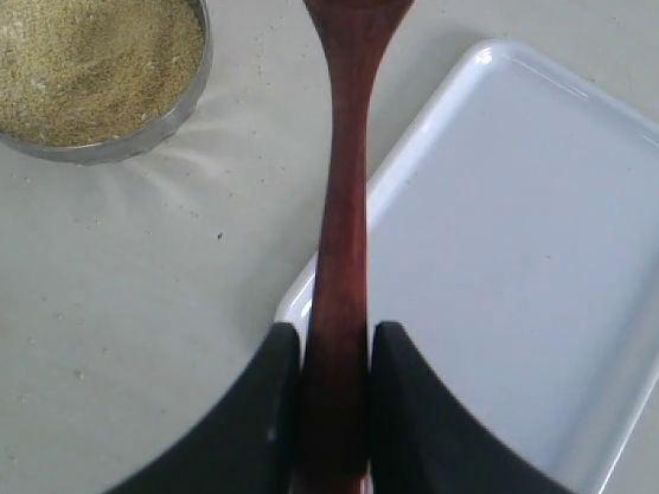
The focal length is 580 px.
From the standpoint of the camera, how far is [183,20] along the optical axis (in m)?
0.338

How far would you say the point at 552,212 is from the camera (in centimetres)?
36.9

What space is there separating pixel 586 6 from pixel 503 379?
27.3 cm

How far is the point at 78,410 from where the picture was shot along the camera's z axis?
32.8 cm

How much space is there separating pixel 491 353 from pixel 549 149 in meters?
0.140

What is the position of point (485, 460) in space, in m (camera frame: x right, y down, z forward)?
(0.019, 0.026, 0.073)

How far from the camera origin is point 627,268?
1.189ft

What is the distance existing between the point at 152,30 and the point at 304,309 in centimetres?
18.6

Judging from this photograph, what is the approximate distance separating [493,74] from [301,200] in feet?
0.524

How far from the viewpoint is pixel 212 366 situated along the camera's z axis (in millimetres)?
337

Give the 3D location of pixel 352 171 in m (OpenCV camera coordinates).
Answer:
(0.005, -0.016, 0.121)

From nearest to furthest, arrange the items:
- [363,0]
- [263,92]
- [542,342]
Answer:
[363,0]
[542,342]
[263,92]

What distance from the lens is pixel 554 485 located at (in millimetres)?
67

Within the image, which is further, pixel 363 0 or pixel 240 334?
pixel 240 334

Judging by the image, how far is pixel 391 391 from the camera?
9.1 cm

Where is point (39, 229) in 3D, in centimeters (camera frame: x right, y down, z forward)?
(-17.2, -1.1, 35.2)

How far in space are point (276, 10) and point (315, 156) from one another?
11.3cm

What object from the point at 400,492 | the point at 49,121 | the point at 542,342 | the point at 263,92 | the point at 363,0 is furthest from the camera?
the point at 263,92

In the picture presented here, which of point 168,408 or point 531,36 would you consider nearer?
point 168,408

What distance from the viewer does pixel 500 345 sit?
13.65 inches

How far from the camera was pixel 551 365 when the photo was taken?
345mm

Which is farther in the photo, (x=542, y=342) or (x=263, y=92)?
(x=263, y=92)

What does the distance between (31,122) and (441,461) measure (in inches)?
12.29
